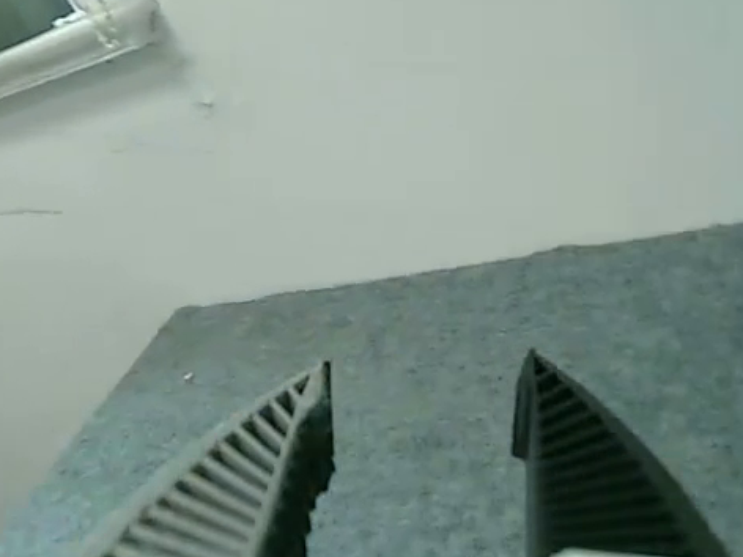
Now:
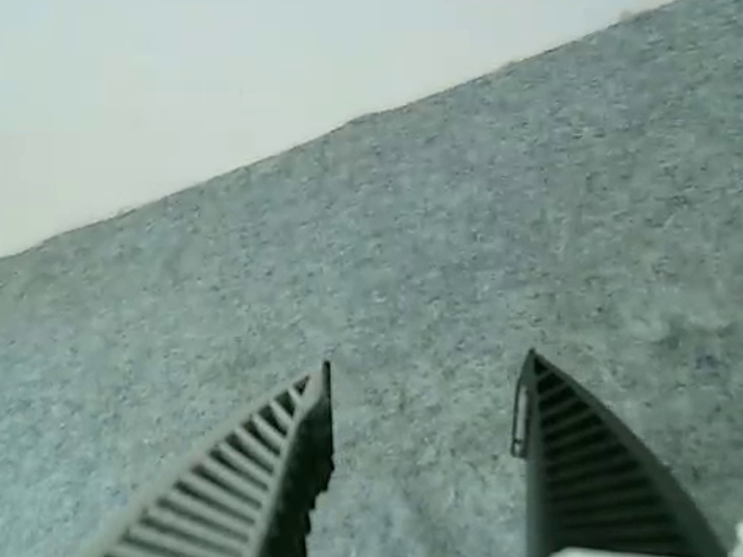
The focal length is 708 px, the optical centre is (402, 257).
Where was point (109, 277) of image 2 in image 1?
[320, 340]
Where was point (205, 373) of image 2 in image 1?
[394, 443]
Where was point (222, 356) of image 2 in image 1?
[411, 432]
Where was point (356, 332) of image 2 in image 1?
hidden
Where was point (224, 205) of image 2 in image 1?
[427, 299]
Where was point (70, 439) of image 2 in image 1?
hidden
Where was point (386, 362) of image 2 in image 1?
hidden
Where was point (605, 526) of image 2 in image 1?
on the gripper
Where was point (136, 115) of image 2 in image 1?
[373, 211]
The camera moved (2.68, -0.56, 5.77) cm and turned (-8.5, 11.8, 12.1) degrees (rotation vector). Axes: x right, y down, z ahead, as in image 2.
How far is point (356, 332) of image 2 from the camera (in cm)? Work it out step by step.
Match in image 1: hidden, so can't triangulate
Depth by eye ≈ 35.1 cm
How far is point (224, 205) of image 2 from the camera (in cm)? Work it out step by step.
Match in image 1: (427, 299)
Lens distortion: small
With the camera's turn undone = (427, 299) rotated by (8.5, -11.8, -12.1) degrees = (278, 203)
Parallax in x = 278 - 224 = 54 px
Pixels from centre = 278 - 402 = -124 px
Depth = (focal length · move right - pixels from centre · move ahead) / parallax = (708 · 2.68 - (-124) · 5.77) / 54 = (1897.44 - (-715.48)) / 54 = 2612.92 / 54 = 48.4 cm
